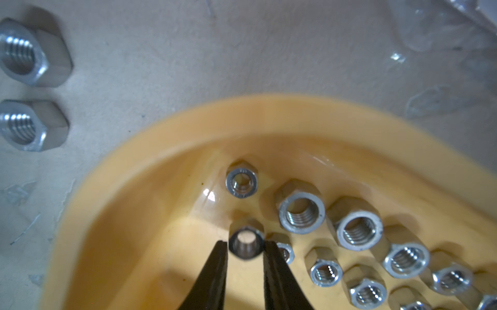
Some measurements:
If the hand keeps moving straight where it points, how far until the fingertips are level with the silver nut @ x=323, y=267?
Roughly 0.7 centimeters.
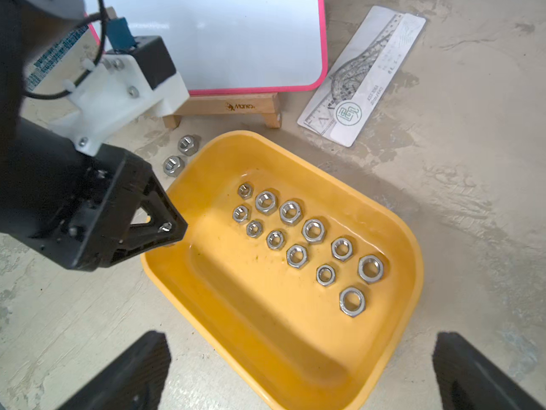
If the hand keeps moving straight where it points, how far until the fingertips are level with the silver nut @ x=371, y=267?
Roughly 16.3 centimeters.
